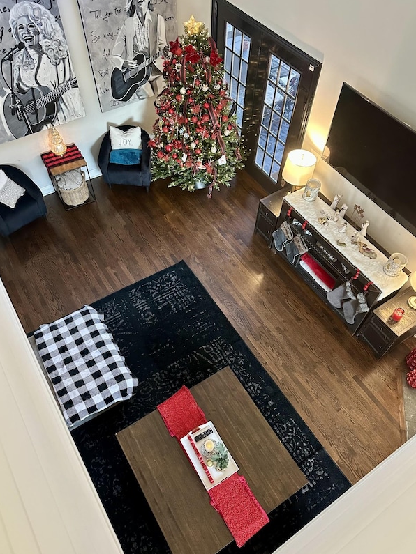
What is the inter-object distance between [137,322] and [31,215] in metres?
1.86

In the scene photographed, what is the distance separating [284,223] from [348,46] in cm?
175

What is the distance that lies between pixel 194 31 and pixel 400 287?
10.6ft

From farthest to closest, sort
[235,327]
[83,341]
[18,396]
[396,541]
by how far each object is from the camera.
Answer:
[235,327], [83,341], [18,396], [396,541]

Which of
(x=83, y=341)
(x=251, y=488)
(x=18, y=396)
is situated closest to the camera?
(x=18, y=396)

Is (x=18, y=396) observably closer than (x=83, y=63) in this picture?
Yes

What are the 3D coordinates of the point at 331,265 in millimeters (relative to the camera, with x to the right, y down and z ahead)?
(1240, -120, 4198)

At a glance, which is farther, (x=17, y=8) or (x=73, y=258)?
(x=73, y=258)

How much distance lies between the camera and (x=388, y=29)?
3.19 m

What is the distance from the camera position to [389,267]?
3.80m

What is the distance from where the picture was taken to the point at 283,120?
4732 millimetres

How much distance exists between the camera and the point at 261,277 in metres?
4.79

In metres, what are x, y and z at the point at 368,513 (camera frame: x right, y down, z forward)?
(0.28, 0.41, 0.73)

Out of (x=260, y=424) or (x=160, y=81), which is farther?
(x=160, y=81)

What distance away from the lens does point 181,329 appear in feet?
14.3

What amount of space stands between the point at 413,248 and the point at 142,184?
3251 mm

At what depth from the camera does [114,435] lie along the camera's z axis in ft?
12.3

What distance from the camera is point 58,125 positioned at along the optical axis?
4.91 meters

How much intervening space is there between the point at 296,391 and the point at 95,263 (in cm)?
261

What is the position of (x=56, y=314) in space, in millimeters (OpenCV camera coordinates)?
(-1585, 395, 4395)

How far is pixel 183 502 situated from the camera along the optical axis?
9.93 feet

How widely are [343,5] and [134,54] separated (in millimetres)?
2390

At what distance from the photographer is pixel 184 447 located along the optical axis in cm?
319
